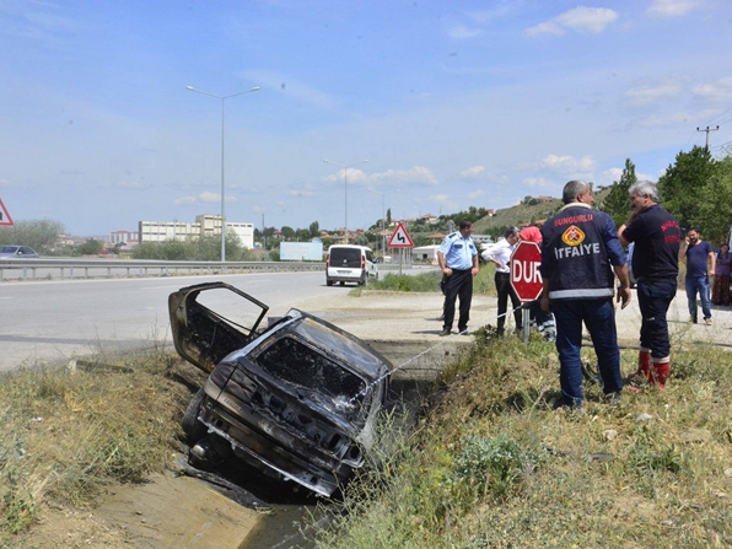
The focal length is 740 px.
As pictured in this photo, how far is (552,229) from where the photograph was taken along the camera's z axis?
587cm

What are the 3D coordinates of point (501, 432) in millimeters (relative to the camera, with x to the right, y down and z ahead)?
(943, 1101, 5128)

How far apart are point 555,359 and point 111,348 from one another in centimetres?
598

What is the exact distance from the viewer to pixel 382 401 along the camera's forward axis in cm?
713

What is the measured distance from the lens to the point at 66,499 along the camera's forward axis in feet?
16.2

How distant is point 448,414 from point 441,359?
3.45 meters

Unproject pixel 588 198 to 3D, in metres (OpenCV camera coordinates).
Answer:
(1.83, -0.63, 6.05)

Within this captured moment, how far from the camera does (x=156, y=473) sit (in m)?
6.29

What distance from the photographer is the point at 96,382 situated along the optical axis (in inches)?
275

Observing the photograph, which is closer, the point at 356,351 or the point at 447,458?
the point at 447,458

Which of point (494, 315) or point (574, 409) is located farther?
point (494, 315)

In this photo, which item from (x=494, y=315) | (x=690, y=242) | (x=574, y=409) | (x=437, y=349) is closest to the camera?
(x=574, y=409)

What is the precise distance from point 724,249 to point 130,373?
1629cm

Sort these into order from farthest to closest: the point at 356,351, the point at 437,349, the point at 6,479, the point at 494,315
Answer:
the point at 494,315, the point at 437,349, the point at 356,351, the point at 6,479

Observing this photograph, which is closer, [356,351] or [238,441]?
[238,441]

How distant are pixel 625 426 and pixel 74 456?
3980 mm

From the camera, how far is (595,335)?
19.0 ft

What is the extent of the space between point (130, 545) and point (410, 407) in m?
4.86

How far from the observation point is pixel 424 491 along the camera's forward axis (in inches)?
186

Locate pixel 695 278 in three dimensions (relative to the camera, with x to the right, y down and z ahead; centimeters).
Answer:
(599, 7, 1332)

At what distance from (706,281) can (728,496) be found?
10.1 meters

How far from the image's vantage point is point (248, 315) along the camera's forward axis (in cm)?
1622

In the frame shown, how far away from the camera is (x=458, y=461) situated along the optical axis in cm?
473
